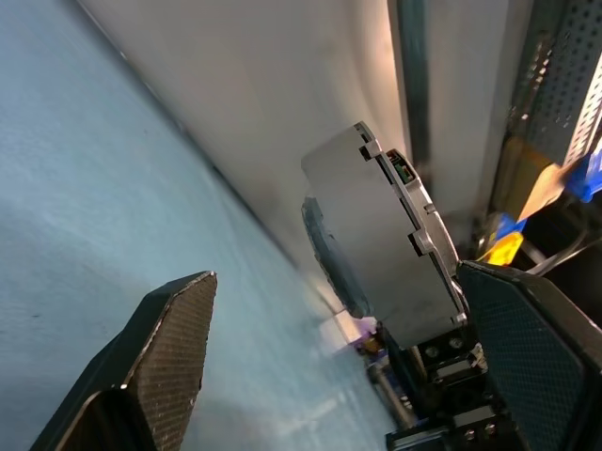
Measured from the camera, the spot at pixel (14, 411) is 9.9 cm away.
Depth comparison of the spot at pixel (504, 310) and the spot at pixel (73, 241): the farther is the spot at pixel (73, 241).
The camera is separated from the spot at pixel (374, 178) by 10.9 cm.
The depth gap between the spot at pixel (443, 273) and the farther spot at pixel (437, 363) is 4.9 cm.
A straight line from the spot at pixel (73, 241) to the spot at pixel (443, 273) would be 16.1 cm long.
